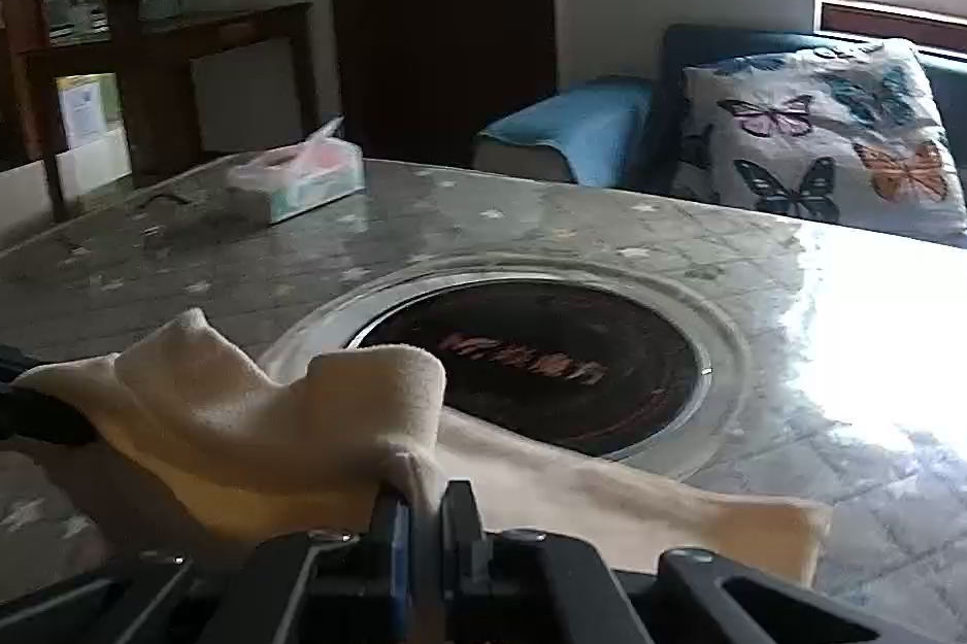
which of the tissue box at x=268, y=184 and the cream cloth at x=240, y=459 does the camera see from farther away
It would be the tissue box.
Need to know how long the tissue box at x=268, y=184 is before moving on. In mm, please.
Maybe 148 mm.
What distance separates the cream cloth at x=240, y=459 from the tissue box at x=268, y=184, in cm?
I'd say 59.0 cm.
